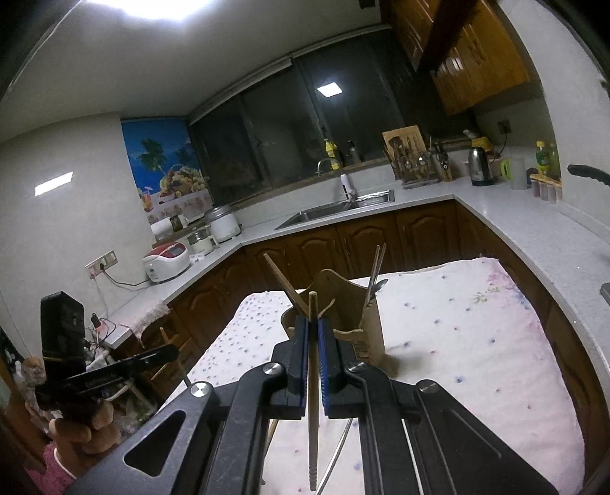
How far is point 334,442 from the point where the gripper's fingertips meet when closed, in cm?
27.3

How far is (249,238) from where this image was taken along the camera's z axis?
1.721 metres

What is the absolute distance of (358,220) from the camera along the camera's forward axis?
1332mm

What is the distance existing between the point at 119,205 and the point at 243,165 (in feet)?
4.243

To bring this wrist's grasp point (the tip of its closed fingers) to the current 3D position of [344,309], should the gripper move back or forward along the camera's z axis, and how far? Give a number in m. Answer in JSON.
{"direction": "forward", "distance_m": 0.266}

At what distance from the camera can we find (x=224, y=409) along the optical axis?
0.182 ft

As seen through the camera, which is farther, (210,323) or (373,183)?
(373,183)

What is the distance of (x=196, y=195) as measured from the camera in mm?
2168

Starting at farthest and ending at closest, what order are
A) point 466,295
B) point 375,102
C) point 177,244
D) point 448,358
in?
point 375,102 → point 177,244 → point 466,295 → point 448,358

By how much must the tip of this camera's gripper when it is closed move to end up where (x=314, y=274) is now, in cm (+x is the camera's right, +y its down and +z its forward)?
(3.1, 5.8, 145.8)

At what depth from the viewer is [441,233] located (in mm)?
1199

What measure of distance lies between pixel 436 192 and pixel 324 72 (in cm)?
143.7

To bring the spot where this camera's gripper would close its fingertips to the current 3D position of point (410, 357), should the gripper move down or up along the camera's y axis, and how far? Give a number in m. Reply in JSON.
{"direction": "down", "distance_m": 0.139}

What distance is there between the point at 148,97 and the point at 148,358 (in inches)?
88.21

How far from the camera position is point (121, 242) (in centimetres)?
126.7

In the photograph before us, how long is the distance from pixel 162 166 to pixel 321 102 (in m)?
1.586

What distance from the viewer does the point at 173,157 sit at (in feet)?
6.276

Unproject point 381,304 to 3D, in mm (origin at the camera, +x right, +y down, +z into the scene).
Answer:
(176, 106, 549)

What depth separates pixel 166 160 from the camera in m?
1.830

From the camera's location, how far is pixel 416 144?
54.11 inches

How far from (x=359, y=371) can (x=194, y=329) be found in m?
1.334

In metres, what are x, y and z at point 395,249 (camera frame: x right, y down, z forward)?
(0.510, -0.068, 1.330)

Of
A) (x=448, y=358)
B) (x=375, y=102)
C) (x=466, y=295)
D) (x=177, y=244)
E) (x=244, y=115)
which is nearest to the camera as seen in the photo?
(x=448, y=358)

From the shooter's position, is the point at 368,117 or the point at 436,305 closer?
the point at 436,305

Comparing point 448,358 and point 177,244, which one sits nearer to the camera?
point 448,358

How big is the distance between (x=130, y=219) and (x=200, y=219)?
842mm

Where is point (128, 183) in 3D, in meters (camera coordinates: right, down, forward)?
(-1.403, -0.597, 1.340)
